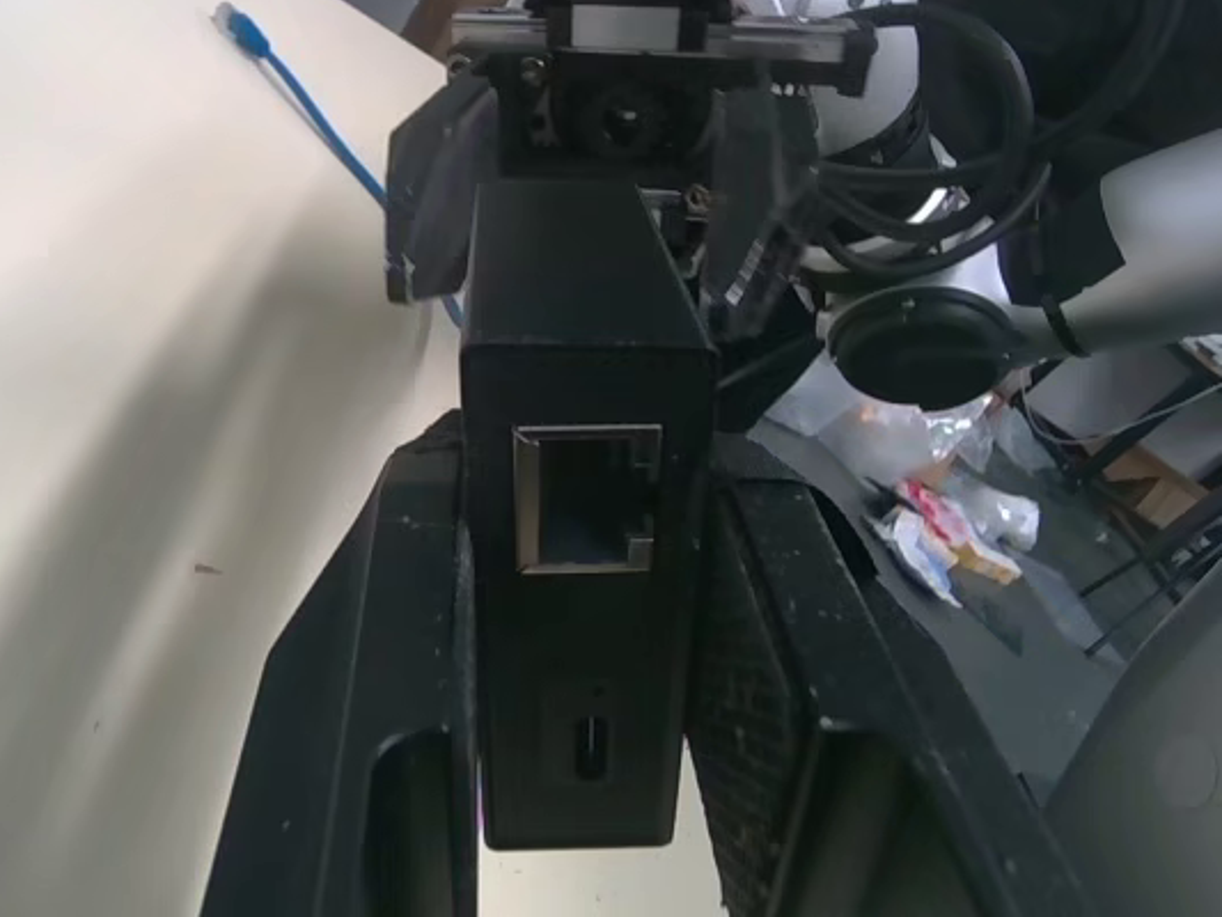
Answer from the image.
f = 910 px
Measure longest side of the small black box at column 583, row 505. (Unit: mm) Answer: Roughly 71 mm.
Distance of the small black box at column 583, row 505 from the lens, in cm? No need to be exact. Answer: Roughly 7 cm from the viewpoint.
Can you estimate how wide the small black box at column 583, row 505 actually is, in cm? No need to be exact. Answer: My estimate is 2 cm.
